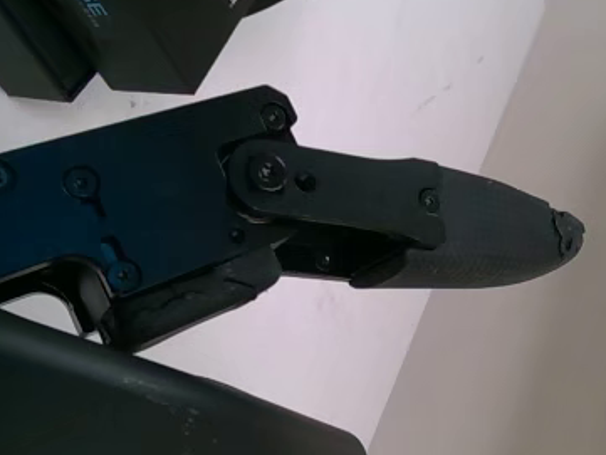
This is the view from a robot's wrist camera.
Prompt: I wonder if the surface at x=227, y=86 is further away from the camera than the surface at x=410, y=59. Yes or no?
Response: No.

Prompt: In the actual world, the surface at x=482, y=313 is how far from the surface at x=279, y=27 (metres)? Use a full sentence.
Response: A straight line from the surface at x=482, y=313 to the surface at x=279, y=27 would be 0.585 metres long.

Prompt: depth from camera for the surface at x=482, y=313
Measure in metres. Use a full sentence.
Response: The surface at x=482, y=313 is at a depth of 0.882 metres.

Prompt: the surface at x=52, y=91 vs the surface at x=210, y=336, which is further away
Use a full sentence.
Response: Of the surface at x=52, y=91 and the surface at x=210, y=336, the one with the larger depth is the surface at x=210, y=336.

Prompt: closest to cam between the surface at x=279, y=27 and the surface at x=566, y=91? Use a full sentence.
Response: Checking the surface at x=279, y=27 against the surface at x=566, y=91, the one with less depth is the surface at x=279, y=27.

